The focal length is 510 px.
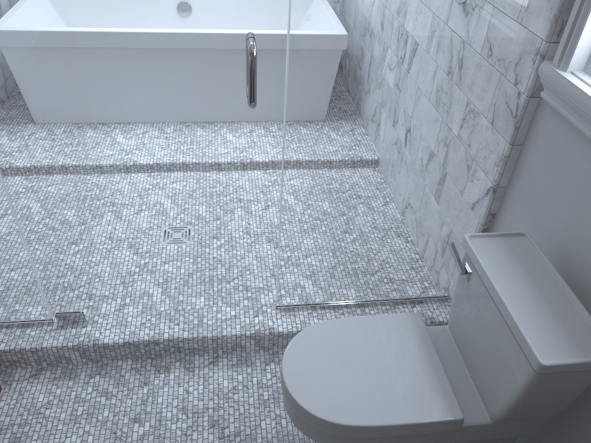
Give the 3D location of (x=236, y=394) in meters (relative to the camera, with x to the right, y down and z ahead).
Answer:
(-0.21, 0.62, 1.82)

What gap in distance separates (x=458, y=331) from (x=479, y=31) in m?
3.17

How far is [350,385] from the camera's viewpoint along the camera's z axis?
134 centimetres

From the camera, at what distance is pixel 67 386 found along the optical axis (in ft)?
5.94

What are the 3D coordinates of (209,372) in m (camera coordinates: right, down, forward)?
(-0.32, 0.56, 1.88)

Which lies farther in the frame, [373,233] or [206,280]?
[373,233]

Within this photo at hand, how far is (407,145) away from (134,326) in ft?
9.77

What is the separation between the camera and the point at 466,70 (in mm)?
3985

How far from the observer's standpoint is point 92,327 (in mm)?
1886

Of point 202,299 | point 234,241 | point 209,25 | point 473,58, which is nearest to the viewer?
point 202,299

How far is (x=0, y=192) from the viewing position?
12.3ft

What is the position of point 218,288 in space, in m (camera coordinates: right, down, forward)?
(-0.51, 0.44, 3.39)

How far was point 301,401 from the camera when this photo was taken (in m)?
1.30

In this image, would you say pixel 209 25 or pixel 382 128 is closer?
pixel 382 128

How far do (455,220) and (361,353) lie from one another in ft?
9.36

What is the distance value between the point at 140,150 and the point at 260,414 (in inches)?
107

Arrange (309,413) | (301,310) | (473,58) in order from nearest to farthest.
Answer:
(309,413)
(301,310)
(473,58)

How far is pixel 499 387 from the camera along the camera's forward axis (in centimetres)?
130

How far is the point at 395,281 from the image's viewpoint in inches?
160

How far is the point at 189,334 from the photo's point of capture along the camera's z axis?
1.88m

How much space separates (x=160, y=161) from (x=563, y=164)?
3037 mm

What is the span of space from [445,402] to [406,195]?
3.07 m

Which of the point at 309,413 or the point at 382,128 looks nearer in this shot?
the point at 309,413
